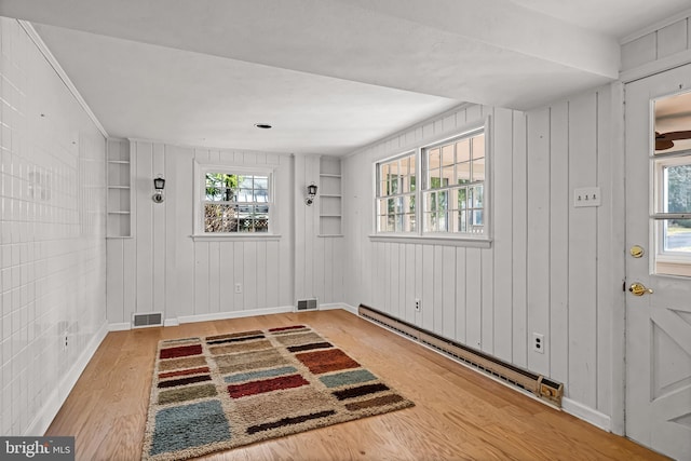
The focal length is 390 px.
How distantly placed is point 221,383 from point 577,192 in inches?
119

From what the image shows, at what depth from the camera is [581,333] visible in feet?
8.46

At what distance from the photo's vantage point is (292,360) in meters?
3.71

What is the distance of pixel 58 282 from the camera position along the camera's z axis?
273cm

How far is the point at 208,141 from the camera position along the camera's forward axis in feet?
16.4

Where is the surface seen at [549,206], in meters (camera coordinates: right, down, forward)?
(1.47, -0.17, 2.80)

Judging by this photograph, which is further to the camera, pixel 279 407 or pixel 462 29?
pixel 279 407

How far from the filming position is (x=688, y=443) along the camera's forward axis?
2045 millimetres

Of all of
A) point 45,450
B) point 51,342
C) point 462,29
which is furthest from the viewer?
point 51,342

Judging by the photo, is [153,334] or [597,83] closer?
[597,83]

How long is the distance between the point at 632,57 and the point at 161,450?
11.7 ft

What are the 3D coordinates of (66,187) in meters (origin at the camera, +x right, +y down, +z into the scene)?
(-2.14, -0.33, 2.96)

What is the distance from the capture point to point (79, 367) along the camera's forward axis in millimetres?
3320

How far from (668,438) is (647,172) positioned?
1486 mm

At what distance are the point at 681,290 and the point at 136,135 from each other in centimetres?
526

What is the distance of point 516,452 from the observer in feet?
7.13

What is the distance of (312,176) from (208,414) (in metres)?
3.91

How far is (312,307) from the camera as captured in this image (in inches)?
234

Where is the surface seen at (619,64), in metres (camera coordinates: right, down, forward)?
(1.65, -1.00, 2.33)

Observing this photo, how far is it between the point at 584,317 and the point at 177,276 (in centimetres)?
467

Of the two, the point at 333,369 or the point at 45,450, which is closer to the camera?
the point at 45,450

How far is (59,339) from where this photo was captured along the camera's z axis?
9.13 feet

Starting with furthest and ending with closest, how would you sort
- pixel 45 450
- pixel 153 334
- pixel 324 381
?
pixel 153 334 > pixel 324 381 > pixel 45 450
